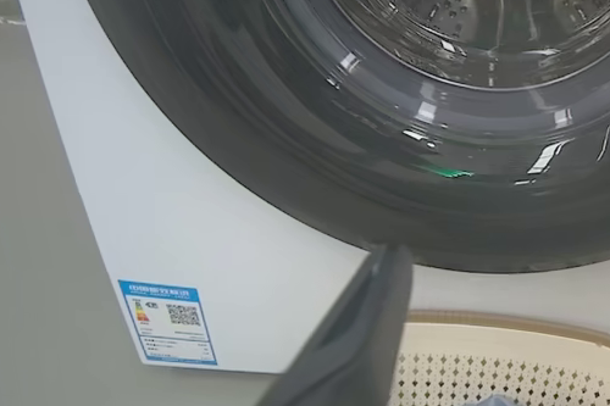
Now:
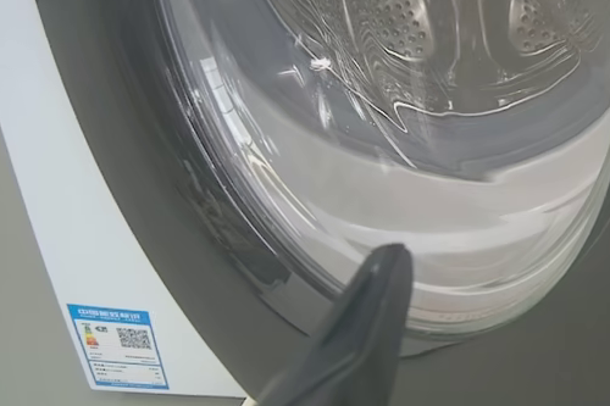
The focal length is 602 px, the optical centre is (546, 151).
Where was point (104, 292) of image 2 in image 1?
[153, 267]
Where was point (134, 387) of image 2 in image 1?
[184, 362]
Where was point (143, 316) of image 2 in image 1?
[192, 293]
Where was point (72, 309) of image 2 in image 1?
[123, 285]
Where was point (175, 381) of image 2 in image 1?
[222, 356]
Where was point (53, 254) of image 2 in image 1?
[103, 232]
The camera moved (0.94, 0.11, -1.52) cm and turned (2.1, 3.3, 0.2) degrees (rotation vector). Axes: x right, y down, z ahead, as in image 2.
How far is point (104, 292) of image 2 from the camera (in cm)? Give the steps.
In image 1: (153, 267)
Lens distortion: too large to triangulate
Estimated depth ≈ 48.4 cm
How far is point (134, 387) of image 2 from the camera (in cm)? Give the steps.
In image 1: (184, 362)
Lens distortion: too large to triangulate
Estimated depth ≈ 54.0 cm
